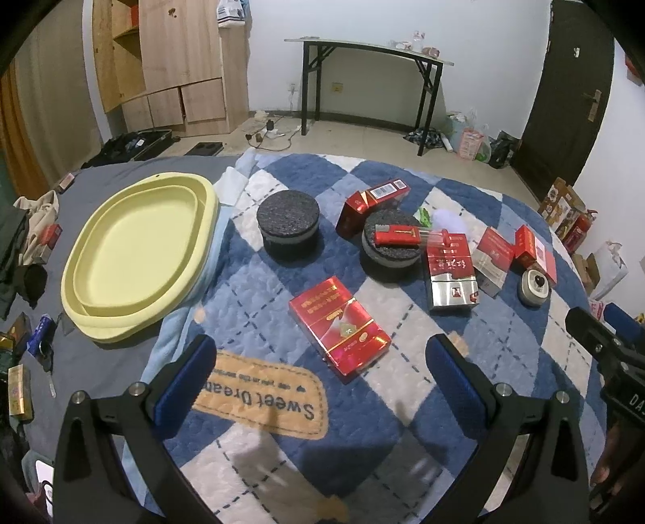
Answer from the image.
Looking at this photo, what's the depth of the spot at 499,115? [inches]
53.5 inches
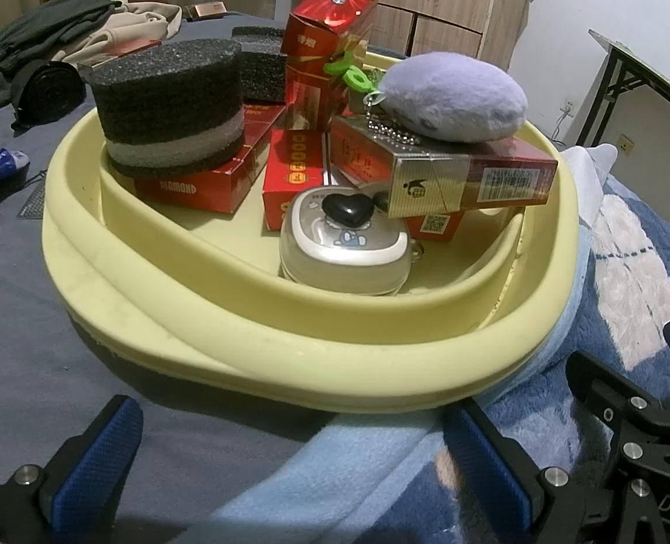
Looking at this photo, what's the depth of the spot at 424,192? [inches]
4.7 inches
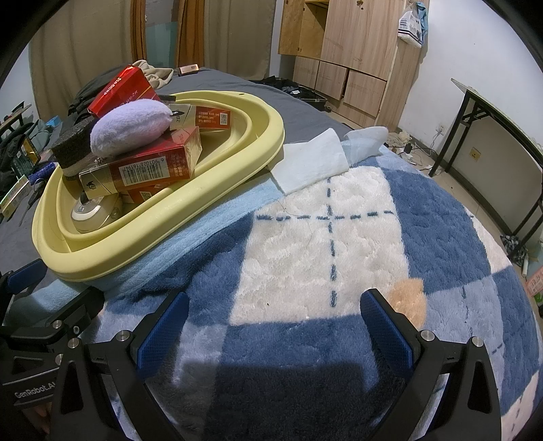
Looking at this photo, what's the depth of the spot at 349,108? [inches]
54.3 inches
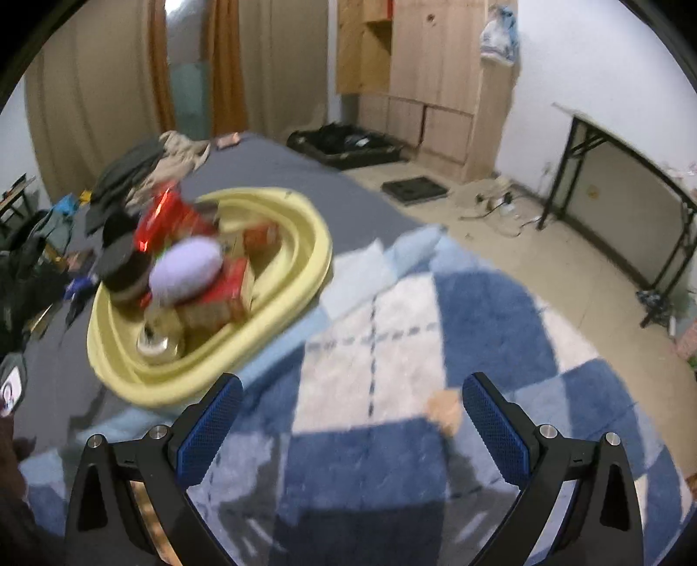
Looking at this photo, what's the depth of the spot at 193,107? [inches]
53.7 inches
